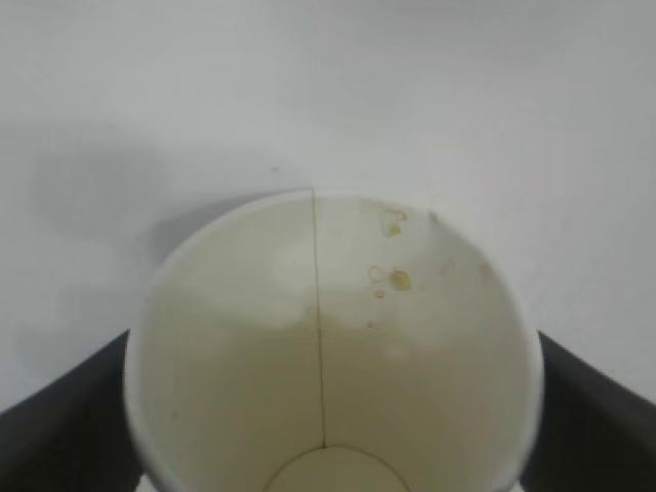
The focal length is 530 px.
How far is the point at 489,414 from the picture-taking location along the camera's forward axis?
0.108 m

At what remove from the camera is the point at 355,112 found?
0.416 ft

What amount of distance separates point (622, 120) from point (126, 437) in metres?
0.118

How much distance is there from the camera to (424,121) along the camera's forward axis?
0.409 ft

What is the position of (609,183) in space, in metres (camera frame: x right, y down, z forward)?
(0.063, -0.011, 0.123)

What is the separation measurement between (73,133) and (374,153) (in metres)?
0.084

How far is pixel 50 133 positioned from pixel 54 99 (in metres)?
0.011

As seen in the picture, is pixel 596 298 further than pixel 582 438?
Yes

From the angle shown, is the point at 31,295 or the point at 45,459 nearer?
the point at 45,459

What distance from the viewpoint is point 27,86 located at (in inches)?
5.62

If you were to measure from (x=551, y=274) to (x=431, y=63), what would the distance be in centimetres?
6.2

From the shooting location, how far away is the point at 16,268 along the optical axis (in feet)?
0.587

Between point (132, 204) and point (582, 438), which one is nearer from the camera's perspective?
point (582, 438)

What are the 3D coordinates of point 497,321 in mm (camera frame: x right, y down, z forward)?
(34, 19, 111)

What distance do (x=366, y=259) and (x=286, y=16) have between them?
0.057 m

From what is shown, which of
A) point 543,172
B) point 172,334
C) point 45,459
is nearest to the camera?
point 45,459

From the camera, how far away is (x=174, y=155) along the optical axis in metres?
0.143

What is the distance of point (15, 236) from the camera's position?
172 mm

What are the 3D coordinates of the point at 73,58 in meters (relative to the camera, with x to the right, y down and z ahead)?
(-0.066, -0.044, 0.136)

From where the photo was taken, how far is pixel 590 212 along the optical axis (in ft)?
0.416

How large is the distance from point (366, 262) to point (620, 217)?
62 mm

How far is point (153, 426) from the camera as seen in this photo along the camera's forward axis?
9.1cm

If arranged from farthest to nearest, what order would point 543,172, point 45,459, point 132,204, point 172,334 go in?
point 132,204, point 543,172, point 172,334, point 45,459
